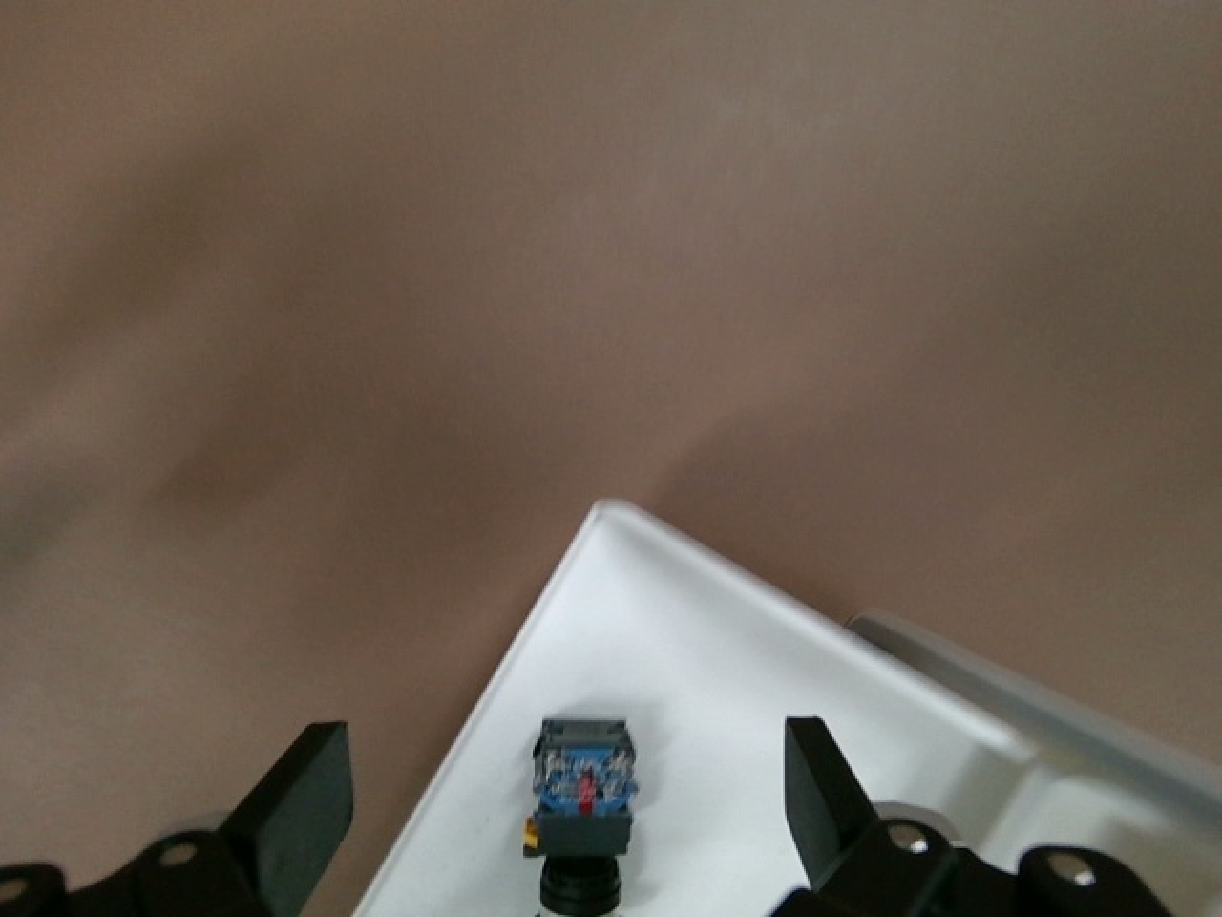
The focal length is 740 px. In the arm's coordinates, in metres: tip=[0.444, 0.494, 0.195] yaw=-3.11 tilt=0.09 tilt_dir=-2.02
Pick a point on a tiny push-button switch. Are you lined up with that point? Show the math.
Tiny push-button switch: pixel (583, 795)
Where the gripper would land: (570, 615)
Gap right in the picture ~ 0.003 m
Gap up in the picture ~ -0.060 m
Picture right, in the arm's axes = (cos(yaw), sin(yaw)) = (cos(-3.11), sin(-3.11)) = (-1.000, -0.032)
Picture up, in the arm's axes = (-sin(yaw), cos(yaw)) = (0.032, -1.000)
Move = gap right * picture right + gap up * picture up = 0.003 * (-1.000, -0.032) + (-0.060) * (0.032, -1.000) = (-0.005, 0.060) m
New position = tip + move = (0.444, 0.494) + (-0.005, 0.060) = (0.439, 0.554) m
Length of the move = sqrt((-0.005)**2 + 0.060**2) = 0.060 m
Lined up (within 0.02 m)? 0.060 >= 0.02, so no
